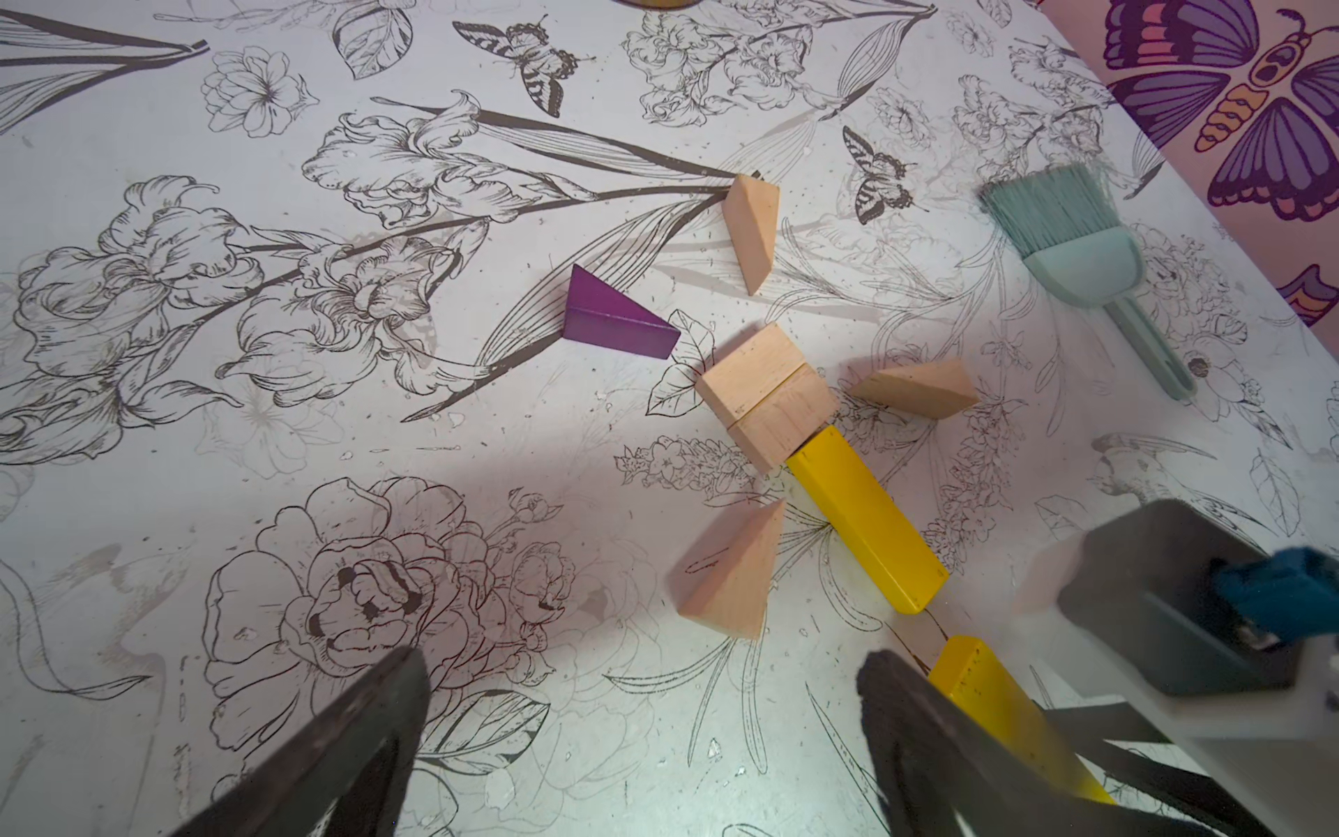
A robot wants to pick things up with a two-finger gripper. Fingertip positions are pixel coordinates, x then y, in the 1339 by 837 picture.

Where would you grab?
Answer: [[547, 282], [691, 369]]

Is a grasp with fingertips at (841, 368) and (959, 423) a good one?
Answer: Yes

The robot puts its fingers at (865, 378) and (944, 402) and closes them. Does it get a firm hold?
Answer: No

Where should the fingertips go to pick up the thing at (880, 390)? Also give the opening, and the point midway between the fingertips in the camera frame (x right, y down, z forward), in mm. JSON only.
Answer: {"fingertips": [[898, 359], [901, 422]], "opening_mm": 40, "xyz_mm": [152, -11, 282]}

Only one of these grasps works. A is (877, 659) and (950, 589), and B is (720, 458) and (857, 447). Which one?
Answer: B

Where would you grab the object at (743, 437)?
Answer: [[789, 506], [865, 455]]

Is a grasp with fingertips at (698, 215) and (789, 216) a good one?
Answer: Yes

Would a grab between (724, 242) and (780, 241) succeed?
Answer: Yes

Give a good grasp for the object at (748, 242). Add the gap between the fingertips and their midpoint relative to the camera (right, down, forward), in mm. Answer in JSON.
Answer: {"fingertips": [[723, 245], [782, 243]], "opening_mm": 42, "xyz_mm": [67, -98, 298]}

